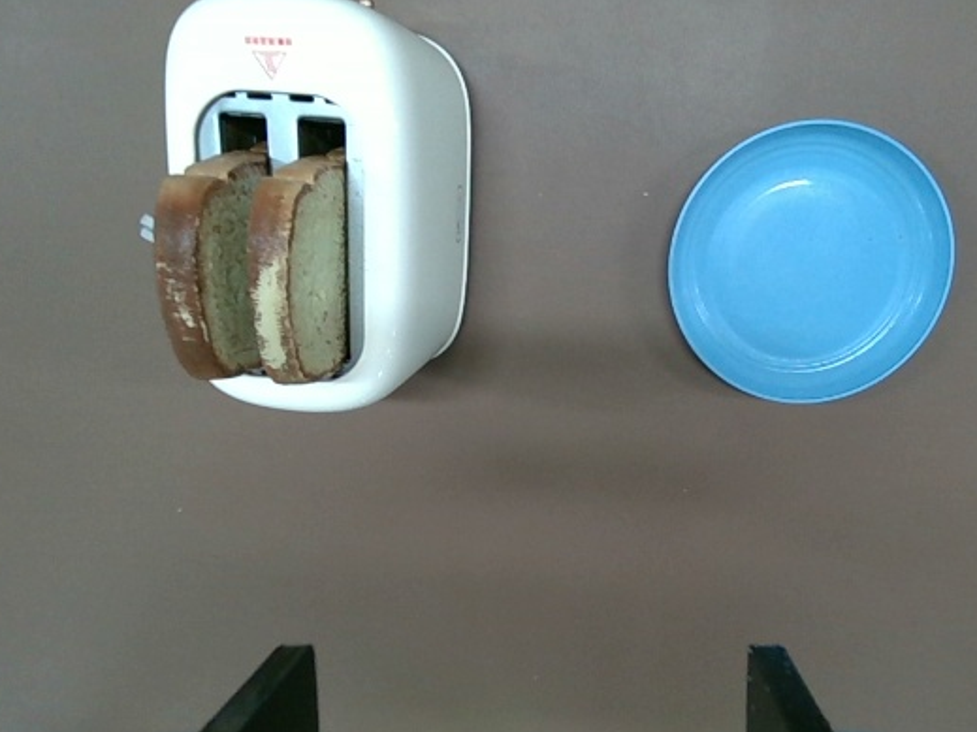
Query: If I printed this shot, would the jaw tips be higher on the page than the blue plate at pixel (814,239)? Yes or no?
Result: No.
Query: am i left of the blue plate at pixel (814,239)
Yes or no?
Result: Yes
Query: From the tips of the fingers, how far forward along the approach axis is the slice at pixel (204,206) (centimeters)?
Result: Close to 17.1 centimeters.
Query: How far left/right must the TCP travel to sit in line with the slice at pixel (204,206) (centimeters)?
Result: For the slice at pixel (204,206): 15.8 centimeters to the left.
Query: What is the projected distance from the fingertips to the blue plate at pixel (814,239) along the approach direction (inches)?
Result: About 14.7 inches, forward only.
